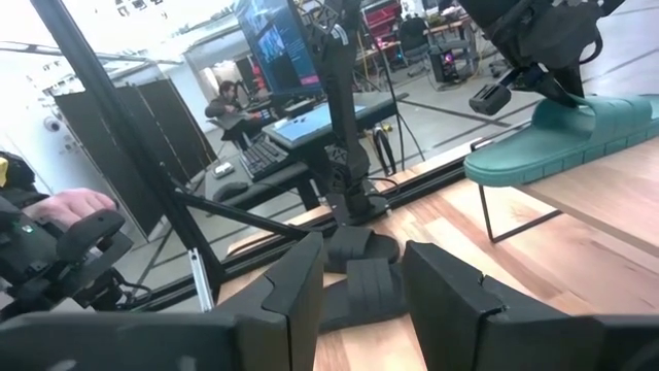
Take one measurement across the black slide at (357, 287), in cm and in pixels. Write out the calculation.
Actual size ~ 9.5 cm
Opposite edges: (352, 261), (365, 323)
Size in pixels = sqrt((365 - 352)**2 + (323 - 261)**2) = 63 px
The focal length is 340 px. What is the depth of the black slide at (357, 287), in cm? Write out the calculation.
Depth = focal length * actual size / size in pixels = 340 * 9.5 / 63 = 51.3 cm
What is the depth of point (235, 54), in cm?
465.8
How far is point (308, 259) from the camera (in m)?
0.083
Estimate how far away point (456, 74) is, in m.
5.041
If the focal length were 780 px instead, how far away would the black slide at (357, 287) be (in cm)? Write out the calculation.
Depth = focal length * actual size / size in pixels = 780 * 9.5 / 63 = 117.6 cm
